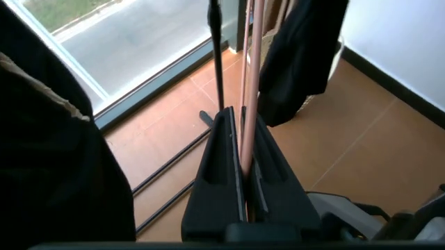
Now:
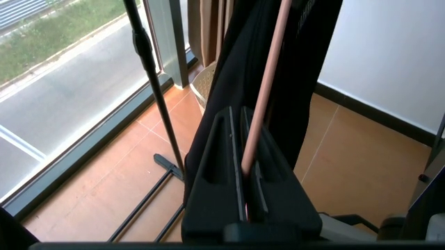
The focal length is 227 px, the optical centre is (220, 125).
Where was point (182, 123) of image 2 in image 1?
[230, 88]
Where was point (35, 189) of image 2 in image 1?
[102, 120]
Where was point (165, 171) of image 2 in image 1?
[207, 127]
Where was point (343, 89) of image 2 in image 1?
[406, 81]
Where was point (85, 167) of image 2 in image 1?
[142, 110]
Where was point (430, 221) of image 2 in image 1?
[430, 221]
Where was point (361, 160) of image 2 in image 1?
[402, 158]
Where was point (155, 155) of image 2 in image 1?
[201, 111]
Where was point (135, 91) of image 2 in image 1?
[192, 48]
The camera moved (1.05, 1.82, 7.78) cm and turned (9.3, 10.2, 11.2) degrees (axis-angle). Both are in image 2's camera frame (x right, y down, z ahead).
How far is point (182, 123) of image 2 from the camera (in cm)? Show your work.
Match in image 1: (230, 88)
Lens distortion: small
With the camera's turn undone = (230, 88) rotated by (-9.3, -10.2, -11.2) degrees = (186, 128)
Disparity in y = 128 - 123 = 5 px, too small to triangulate
Depth ≈ 134.2 cm
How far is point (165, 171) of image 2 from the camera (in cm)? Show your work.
Match in image 1: (207, 127)
Lens distortion: small
With the camera's turn undone = (207, 127) rotated by (-9.3, -10.2, -11.2) degrees = (170, 171)
Disparity in x = 170 - 165 = 5 px, too small to triangulate
Depth ≈ 115.7 cm
